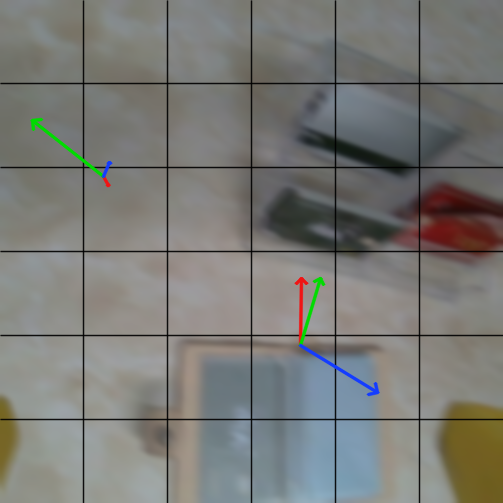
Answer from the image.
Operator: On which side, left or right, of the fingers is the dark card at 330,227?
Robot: Right
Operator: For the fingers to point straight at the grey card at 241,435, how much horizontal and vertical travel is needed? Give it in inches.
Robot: 0.3 inches right and 5.7 inches down
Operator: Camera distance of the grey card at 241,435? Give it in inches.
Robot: 10.7 inches
